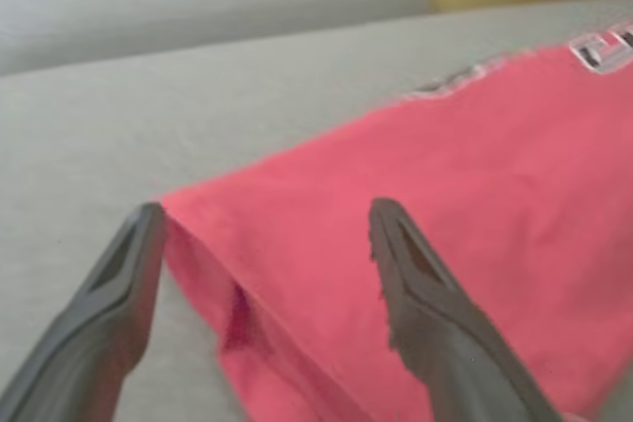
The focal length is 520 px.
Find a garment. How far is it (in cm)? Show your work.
Location: (534, 156)
Endpoints: (459, 73), (600, 404)
Apparent size = √((600 − 459)² + (404 − 73)²) = 360 px
Physical size ≈ 15.3 cm
Distance from the camera = focal length × physical size / apparent size = 520 × 15.3 / 360 = 22.1 cm
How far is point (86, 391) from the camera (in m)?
0.067
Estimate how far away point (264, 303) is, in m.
0.172
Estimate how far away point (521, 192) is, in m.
0.209
